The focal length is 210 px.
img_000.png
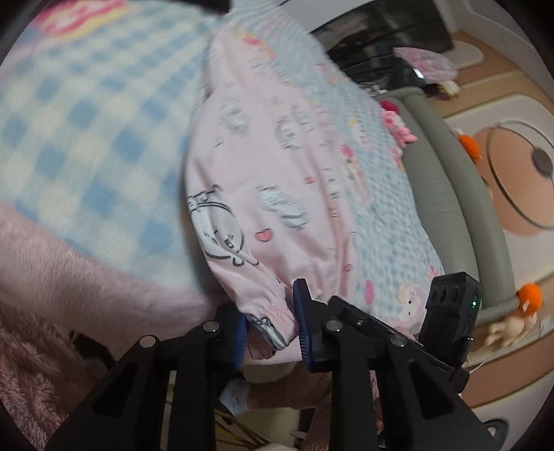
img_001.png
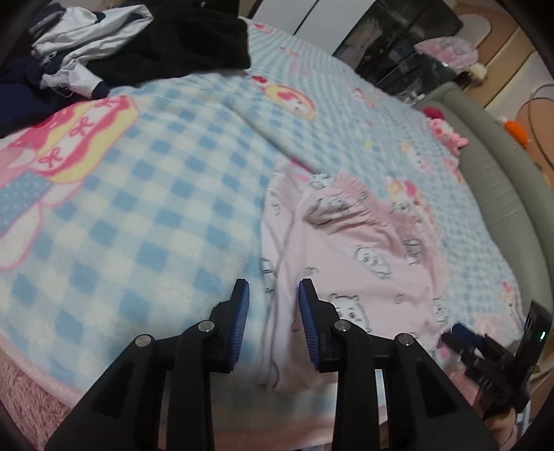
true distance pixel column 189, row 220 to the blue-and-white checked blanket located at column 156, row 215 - 2cm
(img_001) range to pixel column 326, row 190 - 17cm
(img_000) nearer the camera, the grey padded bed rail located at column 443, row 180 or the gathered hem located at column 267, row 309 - The gathered hem
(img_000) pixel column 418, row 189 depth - 80cm
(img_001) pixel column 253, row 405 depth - 8cm
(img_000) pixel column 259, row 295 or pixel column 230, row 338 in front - Pixel column 230, row 338
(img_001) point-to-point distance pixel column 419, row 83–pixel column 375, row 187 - 226cm
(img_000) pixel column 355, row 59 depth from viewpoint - 145cm
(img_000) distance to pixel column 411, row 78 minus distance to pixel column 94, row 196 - 143cm
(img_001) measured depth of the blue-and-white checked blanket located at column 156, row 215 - 11cm
